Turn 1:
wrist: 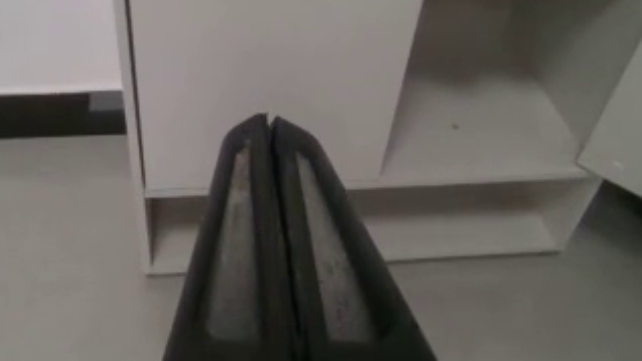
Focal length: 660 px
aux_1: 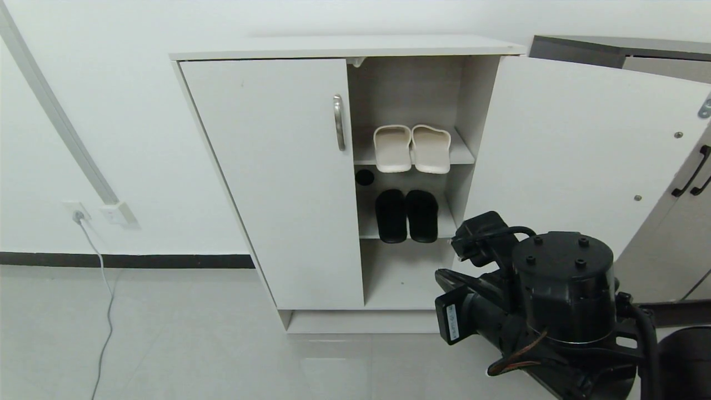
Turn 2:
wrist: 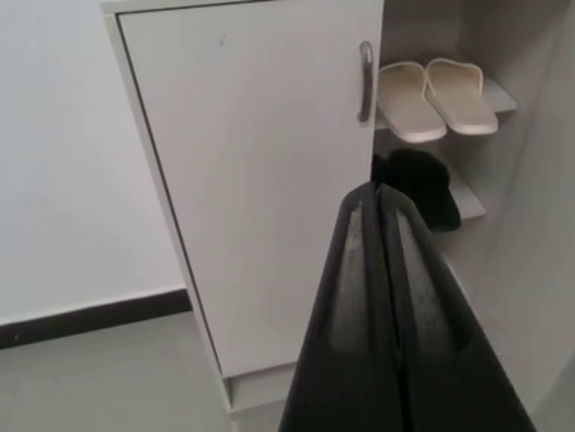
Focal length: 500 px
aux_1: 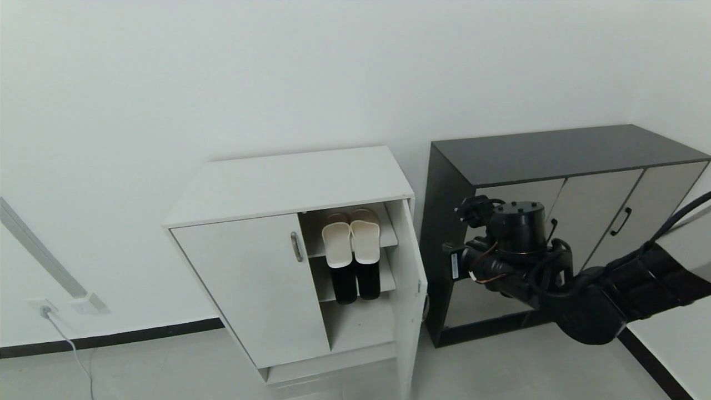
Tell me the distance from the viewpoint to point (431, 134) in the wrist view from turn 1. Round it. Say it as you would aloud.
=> Seventy-nine centimetres.
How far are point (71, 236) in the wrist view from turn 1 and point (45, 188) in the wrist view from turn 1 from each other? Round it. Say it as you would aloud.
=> Nine centimetres.
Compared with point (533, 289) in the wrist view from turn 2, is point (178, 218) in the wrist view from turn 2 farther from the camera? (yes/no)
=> No.
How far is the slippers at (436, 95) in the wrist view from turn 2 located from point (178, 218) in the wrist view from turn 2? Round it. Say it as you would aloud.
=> Thirty-seven centimetres.
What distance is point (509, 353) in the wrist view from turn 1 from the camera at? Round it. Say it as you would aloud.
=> Seventy-eight centimetres.
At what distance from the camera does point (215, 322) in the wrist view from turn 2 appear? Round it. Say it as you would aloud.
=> Seventy-three centimetres.
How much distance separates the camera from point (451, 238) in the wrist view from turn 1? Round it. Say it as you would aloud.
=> Eighty-five centimetres.
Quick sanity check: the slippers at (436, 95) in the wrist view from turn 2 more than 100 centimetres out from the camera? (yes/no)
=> No.
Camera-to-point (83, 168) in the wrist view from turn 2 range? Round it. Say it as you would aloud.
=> Eighty-four centimetres.
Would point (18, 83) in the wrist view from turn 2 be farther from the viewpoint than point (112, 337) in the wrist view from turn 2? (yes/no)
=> No.
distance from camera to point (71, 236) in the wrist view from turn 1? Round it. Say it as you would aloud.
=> Seventy-eight centimetres.
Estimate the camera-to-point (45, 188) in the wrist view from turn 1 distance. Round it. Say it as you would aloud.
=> Eighty-two centimetres.
